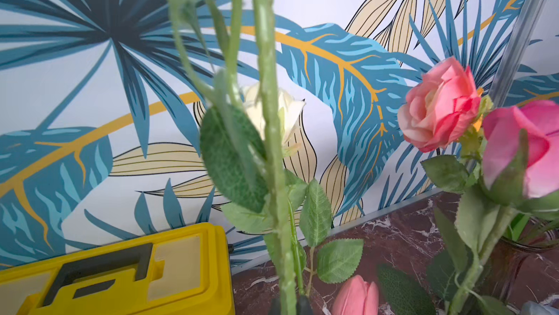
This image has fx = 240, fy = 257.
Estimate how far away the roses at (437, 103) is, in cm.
21.4
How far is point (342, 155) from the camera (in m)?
0.58
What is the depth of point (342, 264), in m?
0.22
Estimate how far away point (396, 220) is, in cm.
67.7
